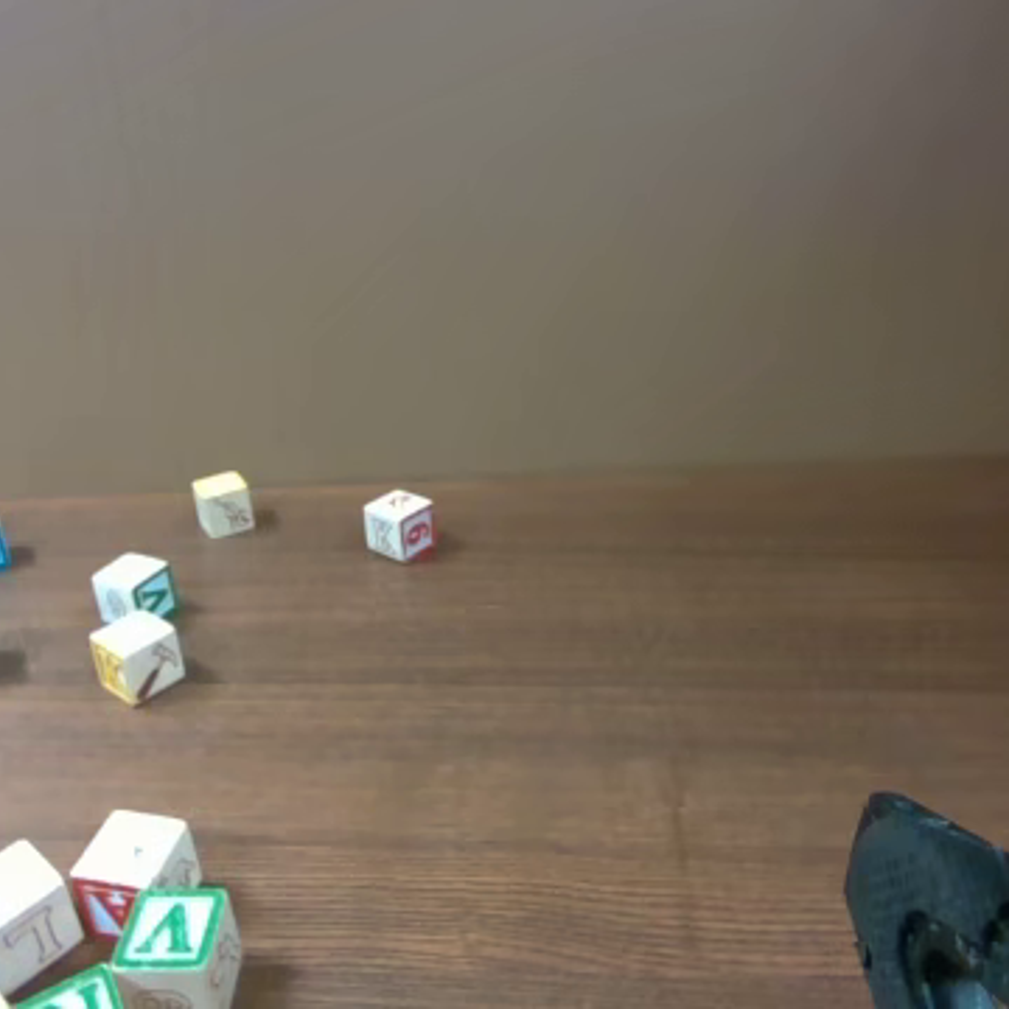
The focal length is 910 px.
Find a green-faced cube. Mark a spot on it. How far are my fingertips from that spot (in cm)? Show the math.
Where the fingertips would meet: at (409, 836), depth: about 9.5 cm
Green-faced cube: at (180, 951), depth: about 26.9 cm
Ahead = object depth - fingertip depth = 26.9 - 9.5 = 17.4 cm
Right of the fingertips: about -6.8 cm
Down from the fingertips: about 9.9 cm
Total distance = sqrt(ahead^2 + right^2 + down^2) = sqrt(17.4^2 + (-6.8)^2 + 9.9^2) = 21.1 cm
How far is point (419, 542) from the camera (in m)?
0.534
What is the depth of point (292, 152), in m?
0.554
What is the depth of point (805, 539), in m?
0.512
